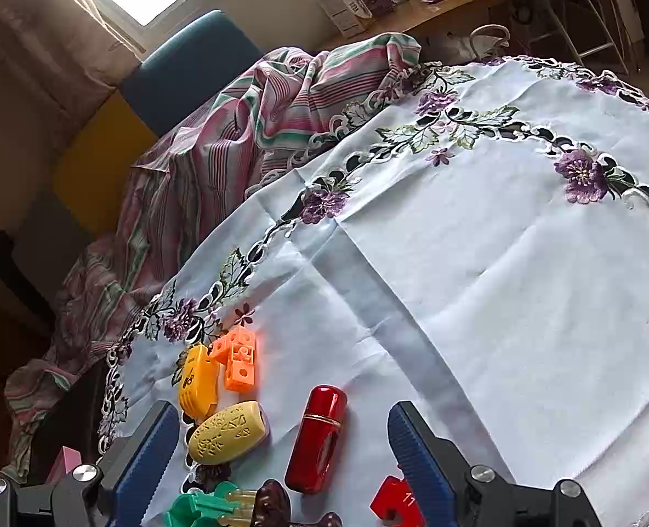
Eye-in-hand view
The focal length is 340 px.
The spot at pixel [360, 304] has a depth from the camera of 10.6 inches.
Measured from the camera, the spot at pixel [102, 368] is 18.3 inches away.
The depth of the spot at pixel [65, 320] minus the depth of the spot at pixel [404, 259] comes out to 20.0 inches.
The spot at pixel [203, 521] is at a depth of 5.6 inches.
Of the spot at pixel [302, 152] and the spot at pixel [76, 268], the one with the larger depth is the spot at pixel [76, 268].
distance from the spot at pixel [65, 320] to the spot at pixel [203, 521] is roughly 37.4 inches
The segment joining the spot at pixel [302, 152] and the spot at pixel [102, 368] has a length of 19.1 inches.
